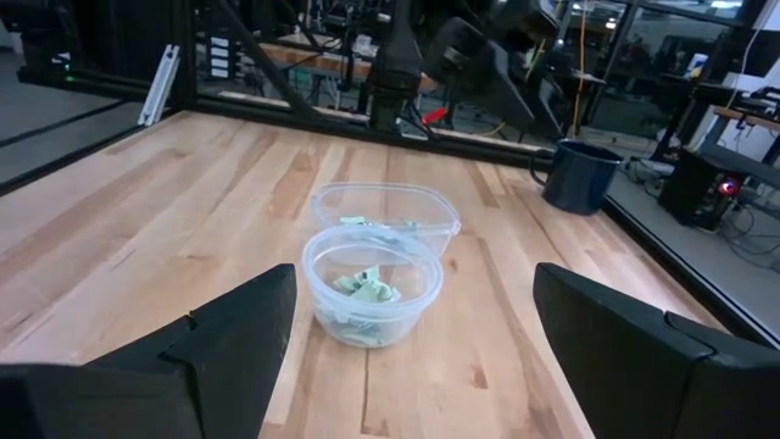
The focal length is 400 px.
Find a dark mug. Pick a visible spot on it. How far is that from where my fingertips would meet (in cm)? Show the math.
Where the fingertips would meet: at (426, 285), depth ≈ 10.9 cm
Dark mug: at (584, 173), depth ≈ 57.2 cm
Ahead = object depth - fingertip depth = 57.2 - 10.9 = 46.3 cm
Right of the fingertips ≈ 27.5 cm
Down from the fingertips ≈ -8.3 cm
Straight-line distance = √(ahead² + right² + down²) = √(46.3² + 27.5² + (-8.3)²) = 54.5 cm
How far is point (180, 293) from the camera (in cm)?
30.7
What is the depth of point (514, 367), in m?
0.301
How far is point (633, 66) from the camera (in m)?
3.751
